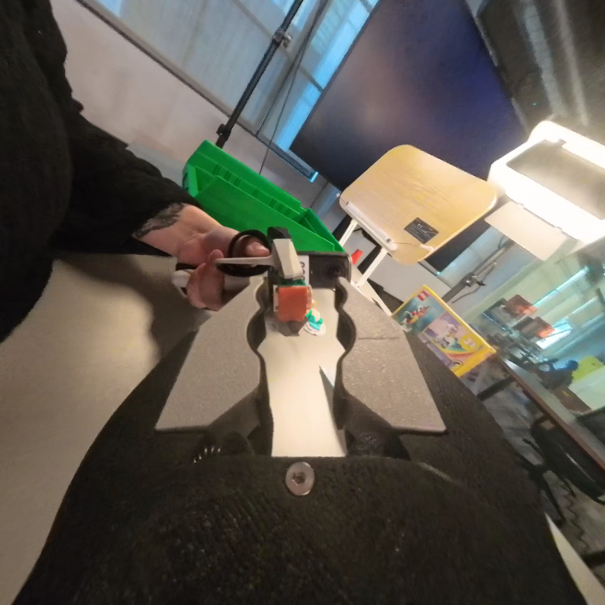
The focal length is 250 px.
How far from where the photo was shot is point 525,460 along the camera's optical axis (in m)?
2.258

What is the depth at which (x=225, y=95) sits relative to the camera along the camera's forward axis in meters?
2.299

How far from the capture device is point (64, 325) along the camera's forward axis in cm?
19.0

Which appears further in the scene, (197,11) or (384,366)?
(197,11)

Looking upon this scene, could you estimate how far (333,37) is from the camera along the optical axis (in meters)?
2.237

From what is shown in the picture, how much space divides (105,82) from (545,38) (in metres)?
3.558

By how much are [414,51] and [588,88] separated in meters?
2.429

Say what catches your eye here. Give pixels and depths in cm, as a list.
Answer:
- lego box (442, 330): 53.7 cm
- wooden chair (419, 203): 60.1 cm
- green bin (248, 199): 38.6 cm

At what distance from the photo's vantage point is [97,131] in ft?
0.883

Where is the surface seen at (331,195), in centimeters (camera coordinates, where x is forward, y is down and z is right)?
(282.6, -118.8, 31.8)

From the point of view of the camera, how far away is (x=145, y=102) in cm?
216.0

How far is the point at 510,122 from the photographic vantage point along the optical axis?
5.098 feet

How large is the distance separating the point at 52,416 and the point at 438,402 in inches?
8.08

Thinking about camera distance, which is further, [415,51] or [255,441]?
[415,51]

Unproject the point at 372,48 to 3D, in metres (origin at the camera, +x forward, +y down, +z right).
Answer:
(1.204, -1.204, 0.331)

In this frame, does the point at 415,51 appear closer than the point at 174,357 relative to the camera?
No

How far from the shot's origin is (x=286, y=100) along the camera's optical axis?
2448 millimetres

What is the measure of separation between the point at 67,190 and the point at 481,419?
283 millimetres
